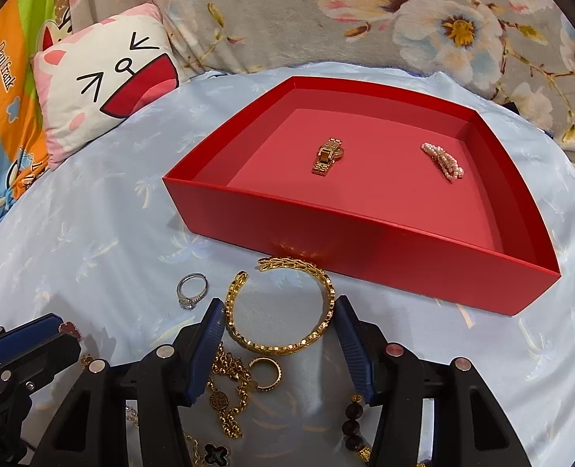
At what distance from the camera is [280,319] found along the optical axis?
0.400 ft

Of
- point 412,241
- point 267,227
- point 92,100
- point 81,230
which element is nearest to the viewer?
point 412,241

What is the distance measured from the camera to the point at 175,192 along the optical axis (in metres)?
0.134

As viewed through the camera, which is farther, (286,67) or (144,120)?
(286,67)

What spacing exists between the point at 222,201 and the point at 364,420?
13.0 cm

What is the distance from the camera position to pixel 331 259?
0.129 meters

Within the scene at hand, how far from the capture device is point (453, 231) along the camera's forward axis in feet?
0.499

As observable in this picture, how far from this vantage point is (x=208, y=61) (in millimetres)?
460

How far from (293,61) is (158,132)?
1.047 feet

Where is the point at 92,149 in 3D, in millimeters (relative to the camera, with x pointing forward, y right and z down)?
(329, -361, -164)

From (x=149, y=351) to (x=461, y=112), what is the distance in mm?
376

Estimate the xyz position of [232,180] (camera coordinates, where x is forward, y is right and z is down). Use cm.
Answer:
(20.2, -4.7, -4.6)

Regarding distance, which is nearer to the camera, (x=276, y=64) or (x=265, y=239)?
(x=265, y=239)

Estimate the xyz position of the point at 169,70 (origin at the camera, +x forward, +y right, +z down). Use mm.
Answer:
(399, -251, -358)

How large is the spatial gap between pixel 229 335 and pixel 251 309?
1.9 cm

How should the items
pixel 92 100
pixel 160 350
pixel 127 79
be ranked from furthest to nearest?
pixel 127 79
pixel 92 100
pixel 160 350

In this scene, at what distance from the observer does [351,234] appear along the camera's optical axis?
10.9cm

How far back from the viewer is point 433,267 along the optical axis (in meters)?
0.102

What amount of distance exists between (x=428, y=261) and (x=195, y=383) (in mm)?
110

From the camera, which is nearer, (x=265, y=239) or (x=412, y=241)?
(x=412, y=241)

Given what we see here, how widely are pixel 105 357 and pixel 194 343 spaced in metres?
0.089

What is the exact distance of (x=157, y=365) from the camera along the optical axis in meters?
0.063

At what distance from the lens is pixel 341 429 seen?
0.269ft
